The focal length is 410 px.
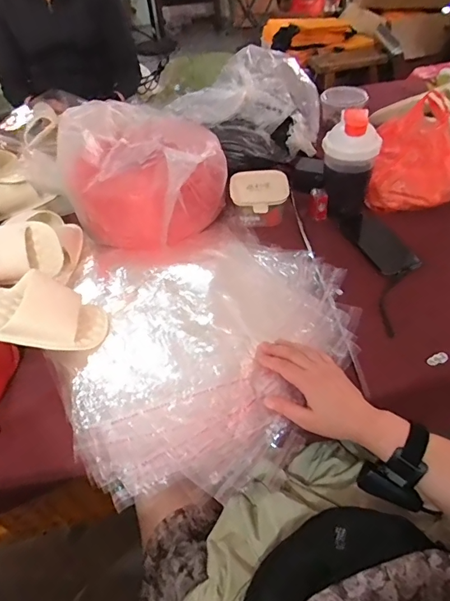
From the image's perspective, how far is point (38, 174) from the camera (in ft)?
2.956

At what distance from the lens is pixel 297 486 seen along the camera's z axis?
568mm

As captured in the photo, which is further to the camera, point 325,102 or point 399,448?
point 325,102

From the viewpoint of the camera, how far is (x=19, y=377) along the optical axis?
0.611 metres

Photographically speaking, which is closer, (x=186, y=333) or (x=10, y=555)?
(x=186, y=333)

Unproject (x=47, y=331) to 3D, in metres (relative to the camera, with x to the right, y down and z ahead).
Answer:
(-0.228, 0.040, 0.540)

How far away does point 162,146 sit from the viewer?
721 mm

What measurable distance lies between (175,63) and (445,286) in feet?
4.394

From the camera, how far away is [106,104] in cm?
84.7

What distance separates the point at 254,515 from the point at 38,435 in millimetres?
302

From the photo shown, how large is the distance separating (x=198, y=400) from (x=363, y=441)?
0.201m

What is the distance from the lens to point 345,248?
0.766 metres

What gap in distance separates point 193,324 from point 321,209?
1.282 feet

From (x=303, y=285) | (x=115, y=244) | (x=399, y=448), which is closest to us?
(x=399, y=448)

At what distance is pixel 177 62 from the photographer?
1529mm

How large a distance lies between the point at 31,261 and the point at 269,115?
656 mm

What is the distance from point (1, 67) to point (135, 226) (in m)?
1.000

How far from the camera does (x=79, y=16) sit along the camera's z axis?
1.251m

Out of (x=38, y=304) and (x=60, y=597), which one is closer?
(x=38, y=304)

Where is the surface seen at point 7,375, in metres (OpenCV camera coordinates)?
(-0.310, 0.106, 0.601)

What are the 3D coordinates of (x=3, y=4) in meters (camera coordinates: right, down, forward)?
(-0.645, -0.865, 1.209)

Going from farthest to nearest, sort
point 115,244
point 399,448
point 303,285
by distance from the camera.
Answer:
point 115,244 > point 303,285 > point 399,448

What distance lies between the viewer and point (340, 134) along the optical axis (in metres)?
0.716
